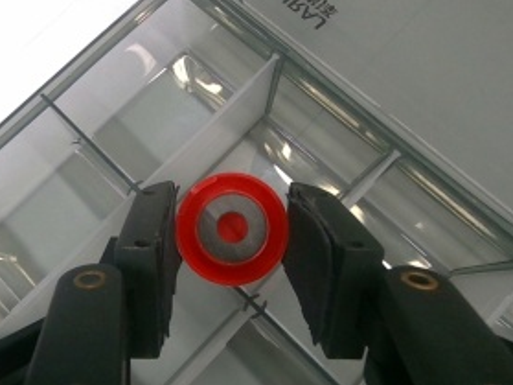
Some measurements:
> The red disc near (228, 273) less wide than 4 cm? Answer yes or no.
Yes.
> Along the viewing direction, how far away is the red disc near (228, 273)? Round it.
9 cm.
